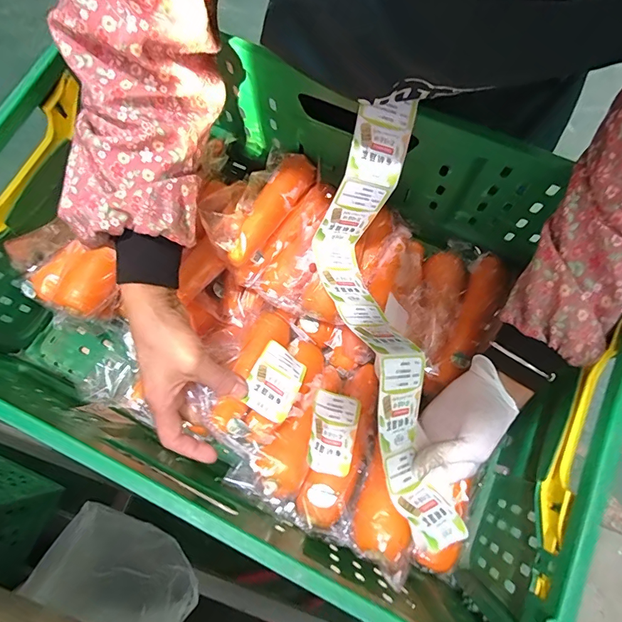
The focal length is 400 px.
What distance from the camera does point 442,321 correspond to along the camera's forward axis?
1.530 feet

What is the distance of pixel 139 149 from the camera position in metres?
0.319

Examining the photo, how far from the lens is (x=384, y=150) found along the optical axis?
0.369 meters

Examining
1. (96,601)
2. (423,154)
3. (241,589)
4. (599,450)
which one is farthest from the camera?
(241,589)

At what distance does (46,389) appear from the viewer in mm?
457

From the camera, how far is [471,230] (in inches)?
19.71

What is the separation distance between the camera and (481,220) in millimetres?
478

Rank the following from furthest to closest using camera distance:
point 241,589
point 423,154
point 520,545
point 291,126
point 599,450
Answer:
point 241,589
point 291,126
point 423,154
point 520,545
point 599,450

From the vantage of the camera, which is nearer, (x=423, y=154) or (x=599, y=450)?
(x=599, y=450)

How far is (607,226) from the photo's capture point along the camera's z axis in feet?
0.965

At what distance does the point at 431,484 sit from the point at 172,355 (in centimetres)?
24.5

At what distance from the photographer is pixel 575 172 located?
0.320 m

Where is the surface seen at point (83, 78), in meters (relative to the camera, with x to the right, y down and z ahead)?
(-0.167, -0.170, 0.303)

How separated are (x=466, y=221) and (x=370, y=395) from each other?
24.7 cm

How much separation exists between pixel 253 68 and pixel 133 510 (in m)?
0.917

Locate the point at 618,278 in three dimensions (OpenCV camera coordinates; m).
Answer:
(0.230, -0.024, 0.295)

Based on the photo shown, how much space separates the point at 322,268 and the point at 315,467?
0.198 metres

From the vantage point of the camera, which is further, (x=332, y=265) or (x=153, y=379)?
(x=332, y=265)

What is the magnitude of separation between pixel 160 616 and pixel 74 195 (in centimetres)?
60.5

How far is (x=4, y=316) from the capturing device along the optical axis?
0.492m

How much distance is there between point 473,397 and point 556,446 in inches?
3.13

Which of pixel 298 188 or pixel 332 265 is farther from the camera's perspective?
pixel 298 188

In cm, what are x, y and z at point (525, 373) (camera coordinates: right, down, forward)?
(19.6, 5.7, 36.1)
